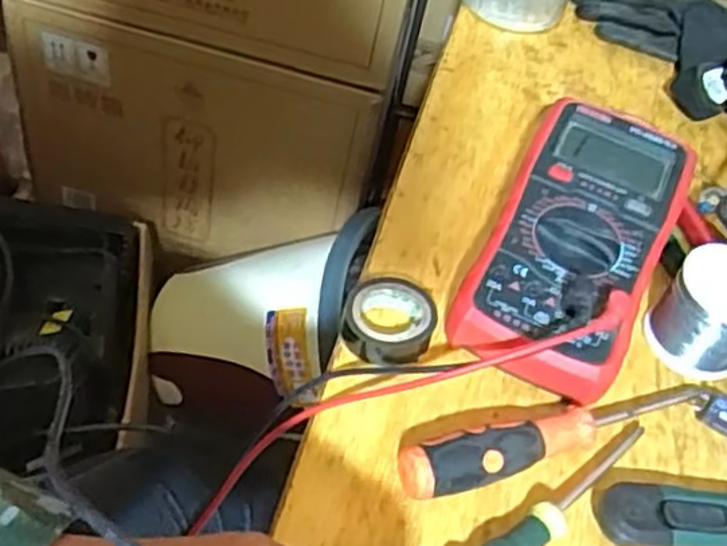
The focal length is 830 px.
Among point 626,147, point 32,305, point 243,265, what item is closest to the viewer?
point 626,147

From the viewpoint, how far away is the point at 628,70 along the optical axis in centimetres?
63.0

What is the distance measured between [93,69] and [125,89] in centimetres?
3.6

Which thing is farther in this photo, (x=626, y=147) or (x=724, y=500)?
(x=626, y=147)

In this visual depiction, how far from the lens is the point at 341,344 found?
16.70 inches

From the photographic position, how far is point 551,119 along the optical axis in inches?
19.26

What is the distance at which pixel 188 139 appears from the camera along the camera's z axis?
85.8 cm

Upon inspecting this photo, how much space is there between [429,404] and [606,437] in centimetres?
8.9

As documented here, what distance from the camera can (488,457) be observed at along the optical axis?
0.37 m

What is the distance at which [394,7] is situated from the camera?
705mm

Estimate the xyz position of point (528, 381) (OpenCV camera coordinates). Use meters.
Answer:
(0.084, 0.055, 0.420)

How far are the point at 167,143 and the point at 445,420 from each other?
0.56m

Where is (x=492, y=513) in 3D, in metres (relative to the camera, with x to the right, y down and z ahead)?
(0.059, 0.110, 0.381)

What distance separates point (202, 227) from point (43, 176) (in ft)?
0.62

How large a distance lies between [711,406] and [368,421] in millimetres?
175

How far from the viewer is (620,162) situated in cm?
48.1

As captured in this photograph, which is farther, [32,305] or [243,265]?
[243,265]

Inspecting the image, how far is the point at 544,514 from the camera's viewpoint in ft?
1.20

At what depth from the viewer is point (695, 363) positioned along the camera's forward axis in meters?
0.45

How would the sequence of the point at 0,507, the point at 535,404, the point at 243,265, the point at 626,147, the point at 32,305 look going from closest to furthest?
the point at 0,507 → the point at 535,404 → the point at 626,147 → the point at 32,305 → the point at 243,265

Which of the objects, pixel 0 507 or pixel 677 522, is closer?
pixel 0 507

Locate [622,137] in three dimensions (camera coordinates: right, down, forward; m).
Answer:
(0.153, -0.080, 0.491)
